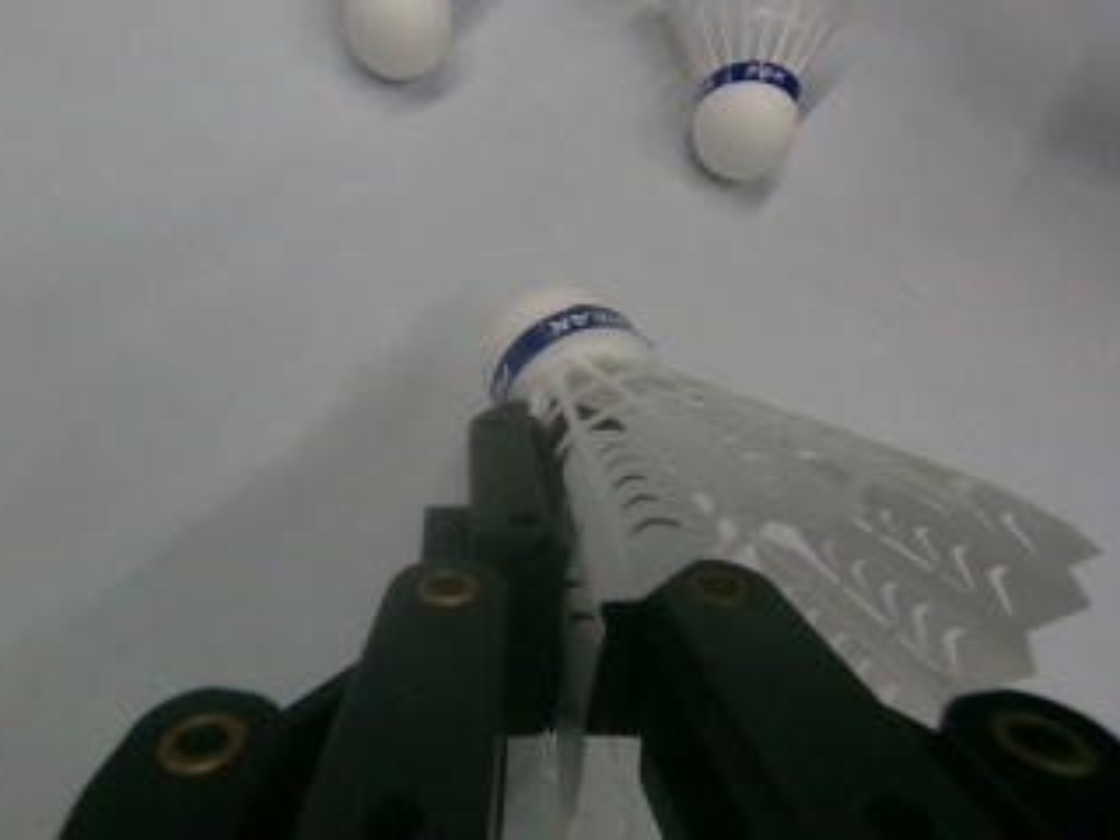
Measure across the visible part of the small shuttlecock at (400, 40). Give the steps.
Physical size ~ 2.2 cm
Edges: (351, 40), (446, 40)
Size in the image = 446 - 351 = 95 px
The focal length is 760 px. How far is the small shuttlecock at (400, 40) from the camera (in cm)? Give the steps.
Depth = focal length * physical size / size in the image = 760 * 2.2 / 95 = 17.6 cm
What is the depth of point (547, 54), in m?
0.214
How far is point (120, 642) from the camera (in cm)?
11.1
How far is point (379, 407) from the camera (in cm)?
14.2
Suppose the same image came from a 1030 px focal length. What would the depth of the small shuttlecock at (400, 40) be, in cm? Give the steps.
Depth = focal length * physical size / size in the image = 1030 * 2.2 / 95 = 23.9 cm
